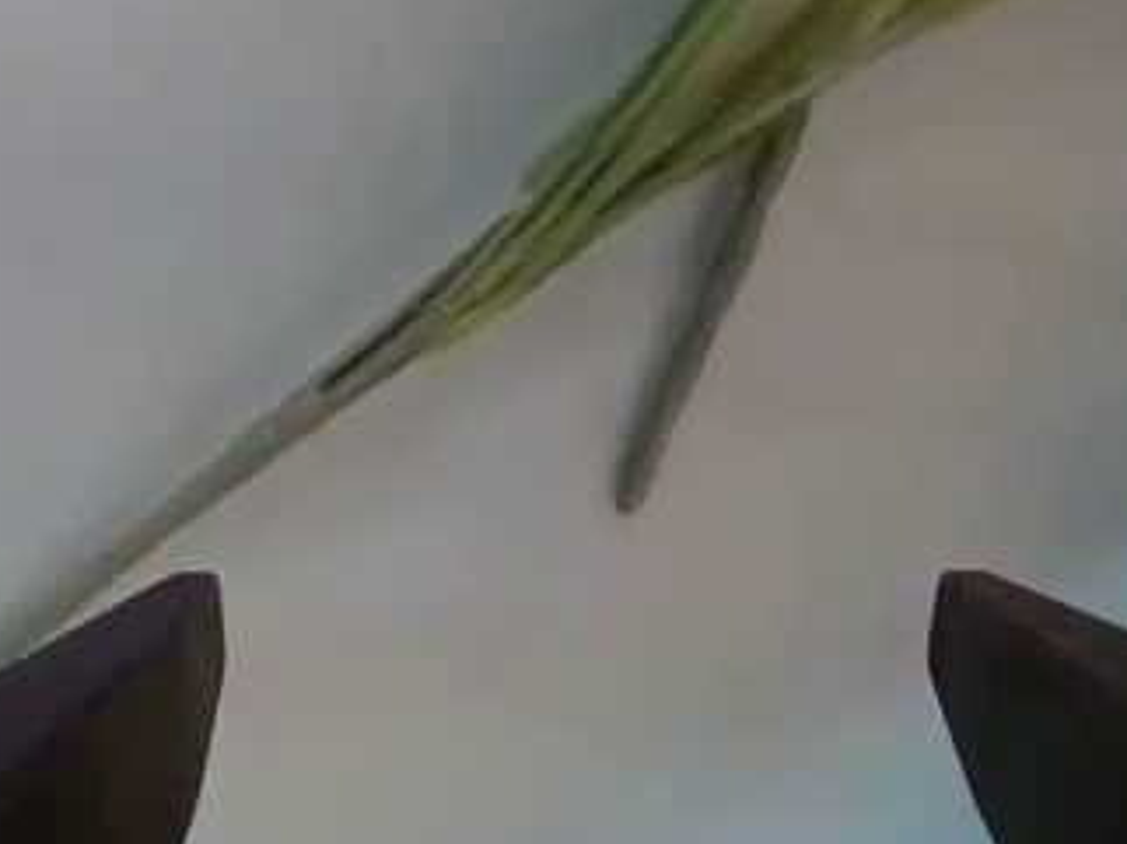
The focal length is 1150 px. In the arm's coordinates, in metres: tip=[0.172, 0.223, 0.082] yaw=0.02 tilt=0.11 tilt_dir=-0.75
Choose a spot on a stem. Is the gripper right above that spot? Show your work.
Stem: at (771, 152)
Where the gripper would land: (525, 328)
Gap right in the image ≈ 0.037 m
Gap up in the image ≈ 0.029 m
Image right, in the arm's axes = (cos(yaw), sin(yaw)) = (cos(0.02), sin(0.02)) = (1.000, 0.020)
Image up, in the arm's axes = (-sin(yaw), cos(yaw)) = (-0.020, 1.000)
Move = gap right × image right + gap up × image up = 0.037 × (1.000, 0.020) + 0.029 × (-0.020, 1.000) = (0.036, 0.030) m
Goal = tip + move = (0.172, 0.223) + (0.036, 0.030) = (0.208, 0.253) m
Distance to move = √(0.036² + 0.030²) = 0.047 m
Lined up (within 0.02 m)? 0.047 ≥ 0.02, so no
